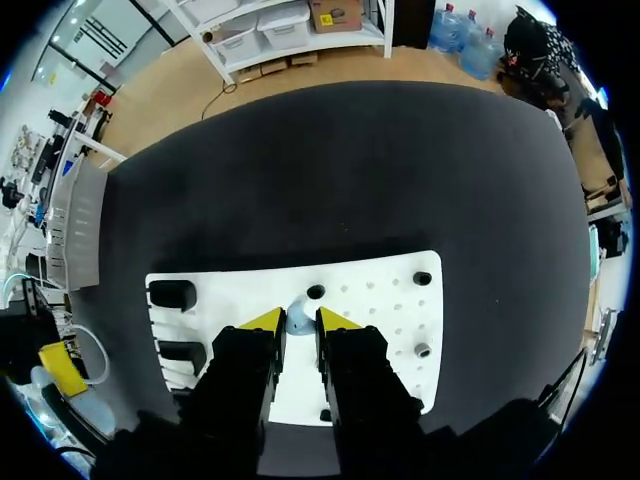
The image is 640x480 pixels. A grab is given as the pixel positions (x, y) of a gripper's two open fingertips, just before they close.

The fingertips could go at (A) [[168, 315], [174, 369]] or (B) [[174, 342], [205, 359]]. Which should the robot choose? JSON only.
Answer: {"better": "A", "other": "too_narrow"}

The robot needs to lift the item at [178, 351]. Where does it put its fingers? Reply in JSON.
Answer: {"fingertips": [[186, 331], [192, 368]]}

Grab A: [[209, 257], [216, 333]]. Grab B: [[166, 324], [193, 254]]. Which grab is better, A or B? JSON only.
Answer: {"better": "B", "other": "misses"}

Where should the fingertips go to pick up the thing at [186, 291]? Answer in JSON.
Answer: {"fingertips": [[176, 267], [179, 317]]}

